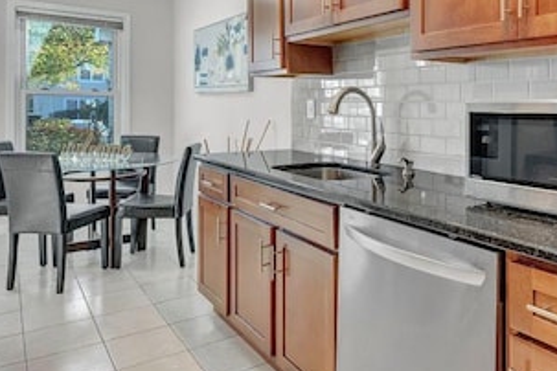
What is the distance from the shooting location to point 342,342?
184 cm

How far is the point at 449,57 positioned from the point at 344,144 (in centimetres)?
114

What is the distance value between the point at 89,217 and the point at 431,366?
2939 millimetres

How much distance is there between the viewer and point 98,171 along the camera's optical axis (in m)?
4.06

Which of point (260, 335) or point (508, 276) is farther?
point (260, 335)

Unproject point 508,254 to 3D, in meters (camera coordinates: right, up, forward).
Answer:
(0.56, -0.16, 1.20)

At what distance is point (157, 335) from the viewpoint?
2.94 metres

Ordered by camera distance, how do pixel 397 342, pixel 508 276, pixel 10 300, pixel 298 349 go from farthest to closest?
pixel 10 300, pixel 298 349, pixel 397 342, pixel 508 276

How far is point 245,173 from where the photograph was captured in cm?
245

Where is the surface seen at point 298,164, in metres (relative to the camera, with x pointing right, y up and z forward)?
(0.12, 0.13, 2.69)

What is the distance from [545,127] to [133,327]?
8.11ft

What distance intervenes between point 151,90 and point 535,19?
481 centimetres

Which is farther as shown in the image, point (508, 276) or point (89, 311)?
point (89, 311)

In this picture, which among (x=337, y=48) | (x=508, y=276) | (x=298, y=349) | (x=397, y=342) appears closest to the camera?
(x=508, y=276)

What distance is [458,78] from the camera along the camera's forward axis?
203 centimetres

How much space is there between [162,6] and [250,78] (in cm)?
226

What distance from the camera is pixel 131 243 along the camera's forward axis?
4.49m

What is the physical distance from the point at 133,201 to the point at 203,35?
5.60 feet

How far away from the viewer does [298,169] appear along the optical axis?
8.71ft

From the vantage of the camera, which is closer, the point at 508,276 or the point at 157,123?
the point at 508,276

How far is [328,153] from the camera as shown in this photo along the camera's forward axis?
9.78 feet

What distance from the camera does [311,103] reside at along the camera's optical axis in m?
3.14

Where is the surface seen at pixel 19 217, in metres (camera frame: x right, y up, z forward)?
(-1.67, -0.17, 3.63)
